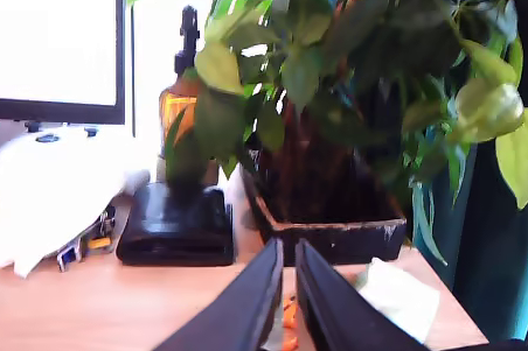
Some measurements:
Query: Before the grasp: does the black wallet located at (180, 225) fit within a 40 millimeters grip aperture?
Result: No
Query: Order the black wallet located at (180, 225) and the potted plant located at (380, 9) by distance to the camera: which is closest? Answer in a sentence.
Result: The nearer one is the potted plant.
